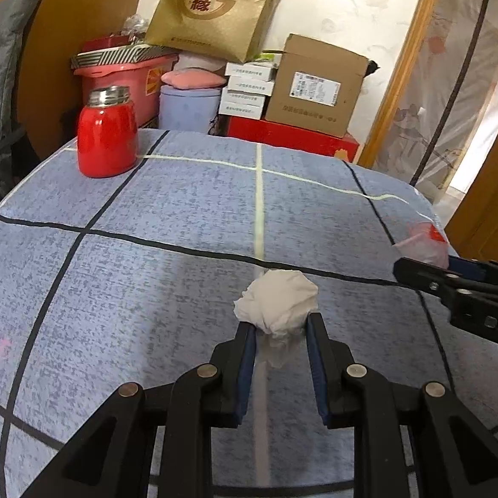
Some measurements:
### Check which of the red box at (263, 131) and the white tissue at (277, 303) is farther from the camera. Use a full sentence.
Of the red box at (263, 131) and the white tissue at (277, 303), the one with the larger depth is the red box.

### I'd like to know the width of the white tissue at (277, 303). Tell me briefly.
In reality, the white tissue at (277, 303) is 1.2 inches wide.

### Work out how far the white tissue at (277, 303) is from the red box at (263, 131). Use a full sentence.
As the crow flies, the white tissue at (277, 303) to the red box at (263, 131) is 26.7 inches.

